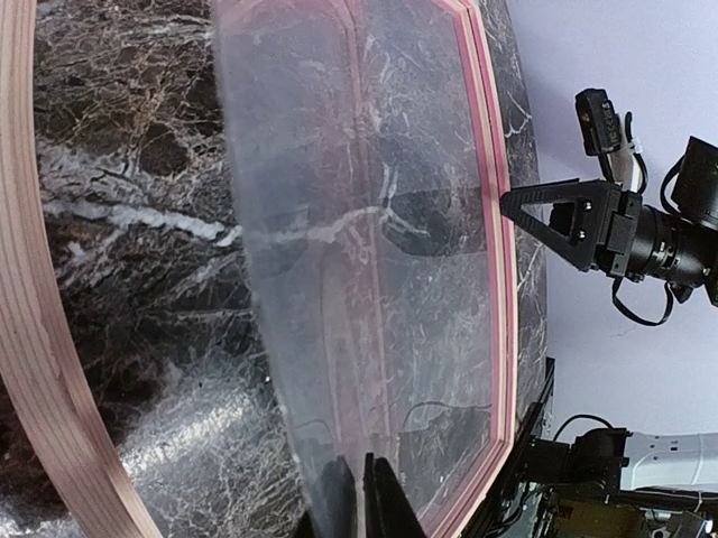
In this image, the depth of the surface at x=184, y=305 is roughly 11.2 cm.
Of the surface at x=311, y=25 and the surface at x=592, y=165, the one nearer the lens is the surface at x=311, y=25.
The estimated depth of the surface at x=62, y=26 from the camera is 7.2 cm.
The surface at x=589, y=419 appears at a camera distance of 58.0 cm.
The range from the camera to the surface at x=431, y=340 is 23.1 cm.
